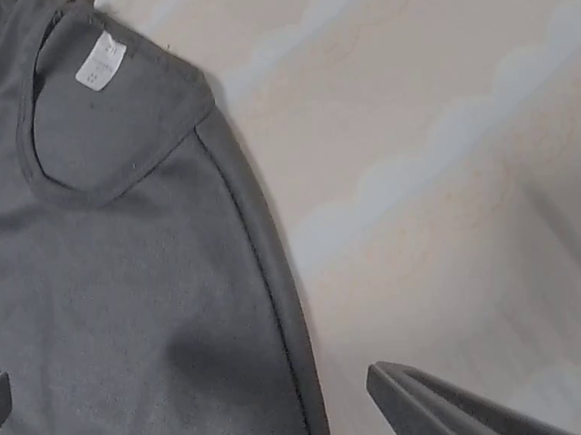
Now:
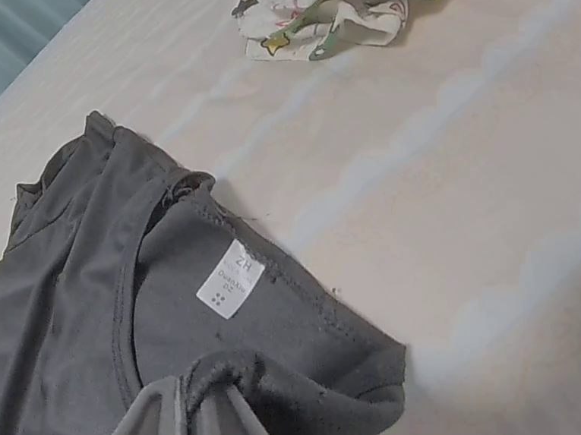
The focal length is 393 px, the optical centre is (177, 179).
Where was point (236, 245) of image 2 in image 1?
[105, 35]
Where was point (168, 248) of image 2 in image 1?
[58, 55]
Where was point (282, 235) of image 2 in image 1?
[139, 25]
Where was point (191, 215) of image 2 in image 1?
[73, 20]
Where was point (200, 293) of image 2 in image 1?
[78, 76]
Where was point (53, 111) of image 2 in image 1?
out of view
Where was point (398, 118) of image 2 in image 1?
out of view
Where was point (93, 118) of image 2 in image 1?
out of view
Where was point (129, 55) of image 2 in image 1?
out of view
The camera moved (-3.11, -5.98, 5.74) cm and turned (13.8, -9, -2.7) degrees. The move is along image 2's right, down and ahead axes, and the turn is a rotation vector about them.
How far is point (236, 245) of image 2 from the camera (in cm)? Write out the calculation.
Same point in image 1: (105, 35)
Lens distortion: too large to triangulate
Depth: about 18.0 cm
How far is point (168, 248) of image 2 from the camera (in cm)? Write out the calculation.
Same point in image 1: (58, 55)
Lens distortion: too large to triangulate
Depth: about 21.1 cm
